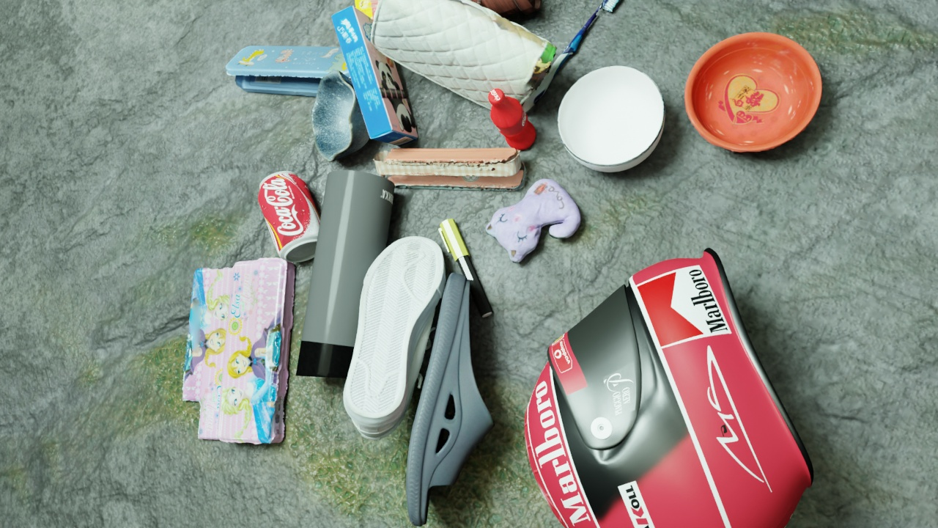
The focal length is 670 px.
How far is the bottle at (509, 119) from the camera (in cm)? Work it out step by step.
Edge pixels: (491, 89), (529, 149)
Real size ≈ 7.8 cm
Size in the image = sqrt((529 - 491)^2 + (149 - 89)^2) = 71 px
Distance = focal length * real size / size in the image = 670 * 7.8 / 71 = 73.6 cm
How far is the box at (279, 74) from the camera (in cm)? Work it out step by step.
Edge pixels: (226, 70), (348, 71)
Real size ≈ 16.3 cm
Size in the image = sqrt((348 - 226)^2 + (71 - 70)^2) = 122 px
Distance = focal length * real size / size in the image = 670 * 16.3 / 122 = 89.5 cm
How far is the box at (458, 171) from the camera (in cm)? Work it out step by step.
Edge pixels: (375, 167), (523, 167)
Real size ≈ 17.8 cm
Size in the image = 523 - 375 = 148 px
Distance = focal length * real size / size in the image = 670 * 17.8 / 148 = 80.6 cm
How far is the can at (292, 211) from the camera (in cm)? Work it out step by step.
Edge pixels: (275, 172), (309, 260)
Real size ≈ 11.9 cm
Size in the image = sqrt((309 - 275)^2 + (260 - 172)^2) = 94 px
Distance = focal length * real size / size in the image = 670 * 11.9 / 94 = 84.8 cm
